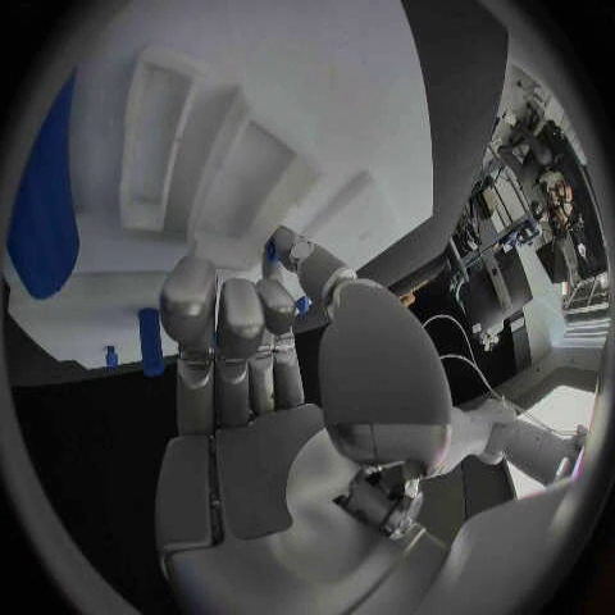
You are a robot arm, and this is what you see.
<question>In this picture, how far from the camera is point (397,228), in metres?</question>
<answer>0.185</answer>
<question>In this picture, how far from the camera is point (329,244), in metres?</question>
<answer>0.154</answer>
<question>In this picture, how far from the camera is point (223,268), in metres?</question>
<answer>0.127</answer>
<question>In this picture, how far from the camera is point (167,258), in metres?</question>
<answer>0.087</answer>
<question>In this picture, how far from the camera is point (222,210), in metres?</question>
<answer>0.081</answer>
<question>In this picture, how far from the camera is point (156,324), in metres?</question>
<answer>0.098</answer>
